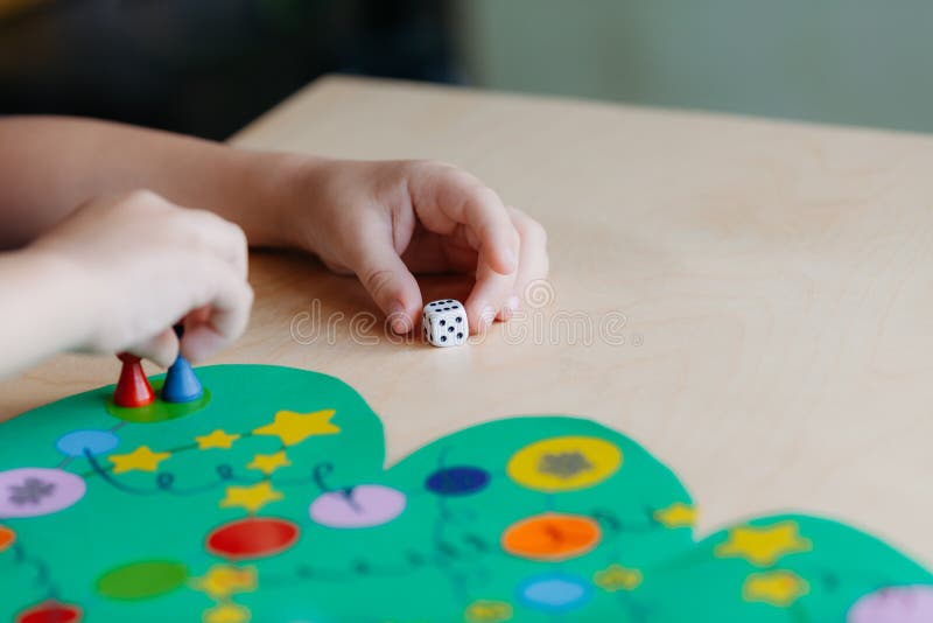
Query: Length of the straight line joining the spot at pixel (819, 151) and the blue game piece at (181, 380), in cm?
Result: 29.1
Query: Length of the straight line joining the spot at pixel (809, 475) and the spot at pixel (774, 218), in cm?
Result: 17.2
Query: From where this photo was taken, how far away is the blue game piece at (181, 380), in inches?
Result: 22.3
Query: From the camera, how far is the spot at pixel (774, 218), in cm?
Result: 66.8
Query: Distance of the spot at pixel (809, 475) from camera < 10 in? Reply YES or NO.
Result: NO
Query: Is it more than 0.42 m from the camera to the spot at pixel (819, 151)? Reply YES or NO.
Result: YES
